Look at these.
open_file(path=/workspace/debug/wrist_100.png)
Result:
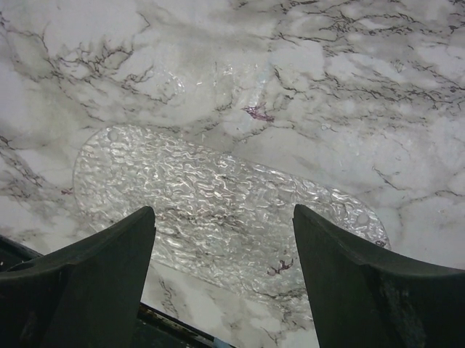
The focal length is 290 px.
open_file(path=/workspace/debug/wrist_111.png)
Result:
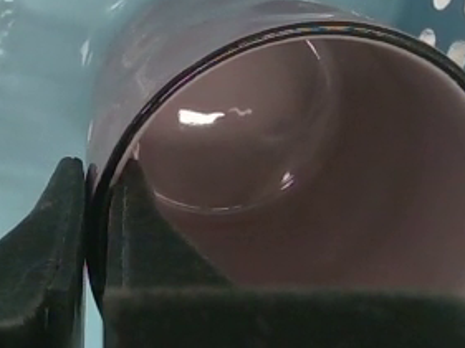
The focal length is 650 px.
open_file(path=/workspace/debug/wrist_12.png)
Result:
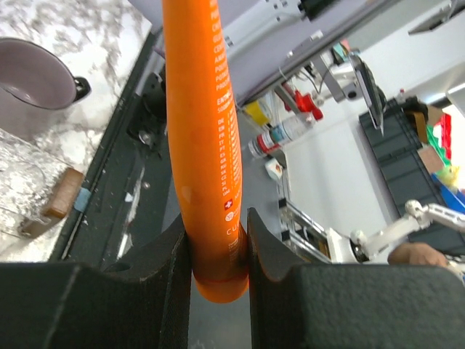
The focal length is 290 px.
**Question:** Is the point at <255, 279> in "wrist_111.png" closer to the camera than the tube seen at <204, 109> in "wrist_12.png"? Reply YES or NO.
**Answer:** NO.

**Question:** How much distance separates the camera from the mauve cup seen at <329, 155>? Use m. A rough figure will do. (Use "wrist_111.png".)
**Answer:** Around 0.21 m.

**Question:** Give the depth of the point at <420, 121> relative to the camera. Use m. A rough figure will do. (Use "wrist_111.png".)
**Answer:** Around 0.16 m.

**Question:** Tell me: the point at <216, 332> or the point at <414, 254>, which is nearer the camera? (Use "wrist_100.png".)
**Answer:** The point at <414, 254>.

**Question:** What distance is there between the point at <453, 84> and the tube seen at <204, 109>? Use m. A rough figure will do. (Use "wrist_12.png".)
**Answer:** Around 3.35 m.

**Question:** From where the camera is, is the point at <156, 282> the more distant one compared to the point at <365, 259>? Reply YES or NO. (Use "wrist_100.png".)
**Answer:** YES.

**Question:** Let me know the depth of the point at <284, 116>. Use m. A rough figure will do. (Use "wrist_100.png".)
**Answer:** Around 0.23 m.

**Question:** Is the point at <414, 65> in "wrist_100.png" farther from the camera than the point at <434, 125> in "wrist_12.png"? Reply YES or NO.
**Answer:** NO.

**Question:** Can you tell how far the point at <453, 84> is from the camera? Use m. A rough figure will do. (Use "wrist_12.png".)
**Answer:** Around 2.60 m.

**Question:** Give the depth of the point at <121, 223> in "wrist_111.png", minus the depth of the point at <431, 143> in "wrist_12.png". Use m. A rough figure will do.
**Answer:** -2.15 m.

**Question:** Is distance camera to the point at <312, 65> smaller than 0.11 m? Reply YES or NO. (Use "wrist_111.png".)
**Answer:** NO.

